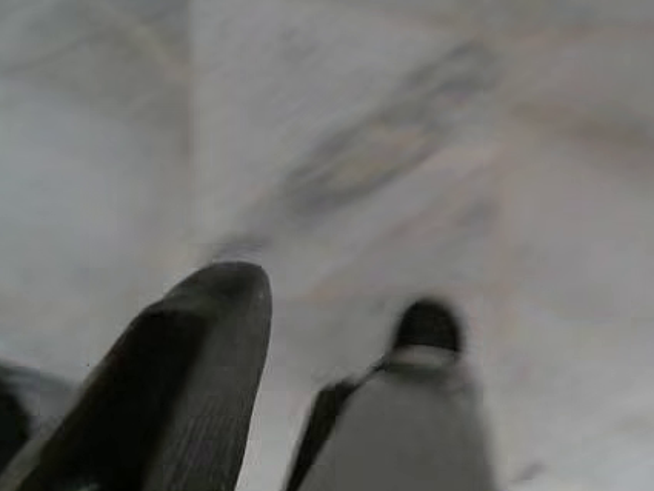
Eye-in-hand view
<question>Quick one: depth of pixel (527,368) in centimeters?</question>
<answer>approximately 60 cm</answer>
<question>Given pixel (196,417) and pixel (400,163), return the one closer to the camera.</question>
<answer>pixel (196,417)</answer>
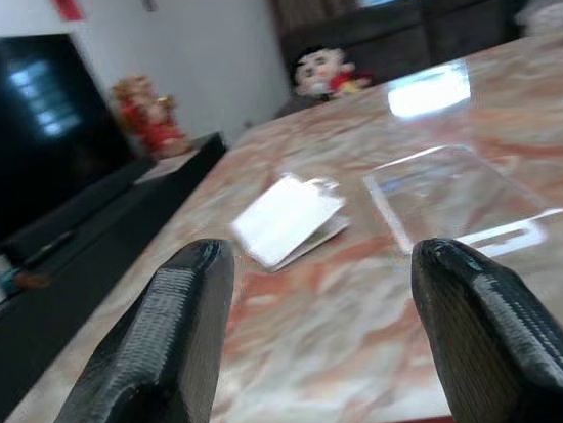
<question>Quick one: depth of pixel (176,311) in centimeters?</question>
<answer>approximately 6 cm</answer>
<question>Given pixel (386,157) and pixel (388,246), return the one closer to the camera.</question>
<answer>pixel (388,246)</answer>
